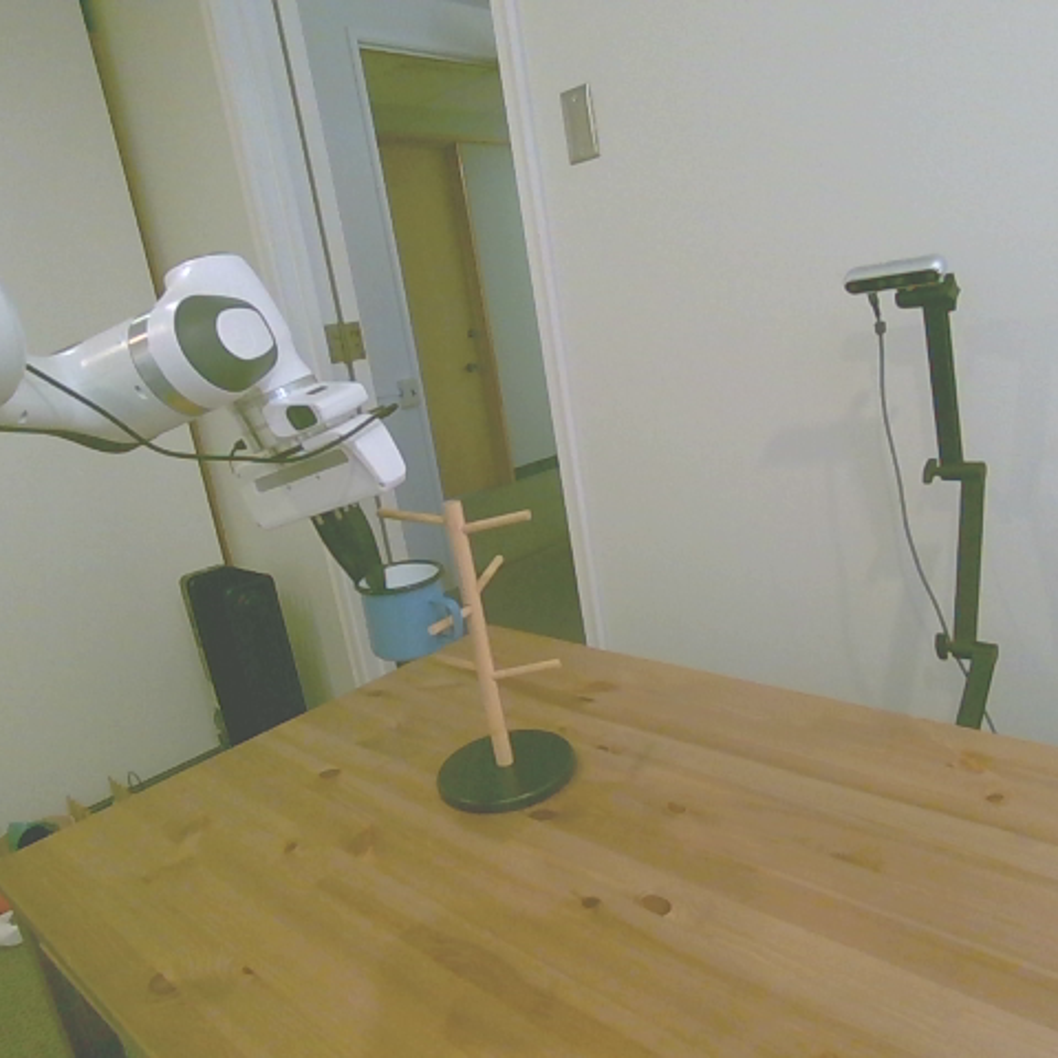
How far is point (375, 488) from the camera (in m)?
0.82
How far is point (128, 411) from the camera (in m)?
0.73
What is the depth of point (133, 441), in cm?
76.4
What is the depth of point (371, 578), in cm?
88.7
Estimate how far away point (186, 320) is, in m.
0.70
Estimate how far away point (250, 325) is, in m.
0.75
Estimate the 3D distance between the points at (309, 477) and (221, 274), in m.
0.20
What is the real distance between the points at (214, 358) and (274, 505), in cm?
21.2
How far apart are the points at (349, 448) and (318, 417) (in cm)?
3.8
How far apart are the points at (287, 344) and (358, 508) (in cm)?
16.9
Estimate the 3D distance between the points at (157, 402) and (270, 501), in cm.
18.3
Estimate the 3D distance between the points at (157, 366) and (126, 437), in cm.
9.0
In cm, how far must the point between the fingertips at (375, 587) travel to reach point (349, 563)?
3.8
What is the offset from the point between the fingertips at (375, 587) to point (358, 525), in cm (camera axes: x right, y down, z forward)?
-0.9, -6.4, -3.0
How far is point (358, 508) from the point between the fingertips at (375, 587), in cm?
8.8
